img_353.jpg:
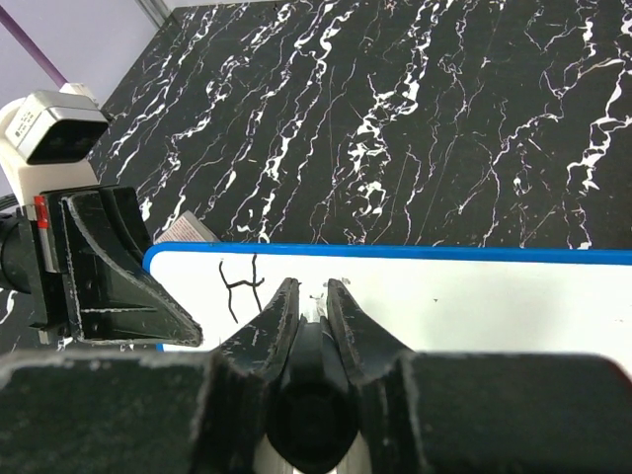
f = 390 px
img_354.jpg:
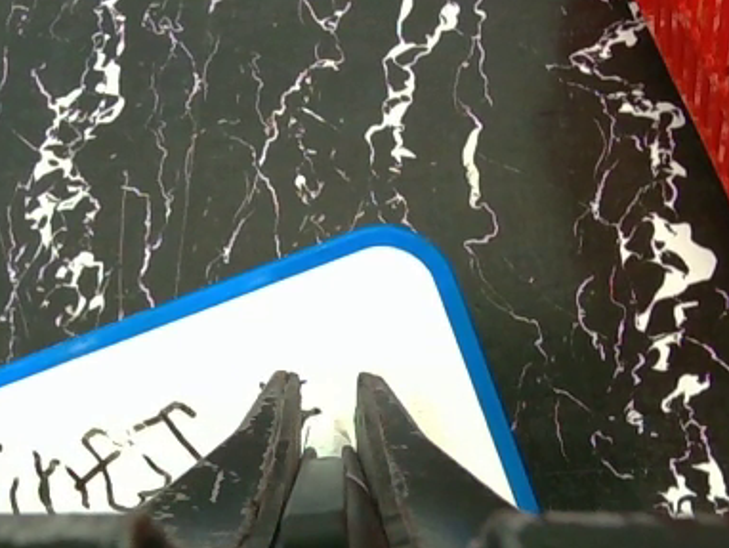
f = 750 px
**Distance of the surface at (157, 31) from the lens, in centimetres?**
49.5 cm

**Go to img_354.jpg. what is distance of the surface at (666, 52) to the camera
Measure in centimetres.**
36.7 cm

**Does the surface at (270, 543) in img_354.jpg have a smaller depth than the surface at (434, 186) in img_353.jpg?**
Yes

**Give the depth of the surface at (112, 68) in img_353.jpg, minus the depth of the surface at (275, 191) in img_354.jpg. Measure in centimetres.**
27.8 cm

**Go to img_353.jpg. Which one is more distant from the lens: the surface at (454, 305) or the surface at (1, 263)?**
The surface at (1, 263)

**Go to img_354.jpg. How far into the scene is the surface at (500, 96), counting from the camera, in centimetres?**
40.7 cm

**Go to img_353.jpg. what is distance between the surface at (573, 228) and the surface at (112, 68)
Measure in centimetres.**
75.9 cm

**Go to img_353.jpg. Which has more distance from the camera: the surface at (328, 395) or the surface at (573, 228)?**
The surface at (573, 228)

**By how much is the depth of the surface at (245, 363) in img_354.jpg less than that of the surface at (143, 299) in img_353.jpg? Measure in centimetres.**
3.5 cm

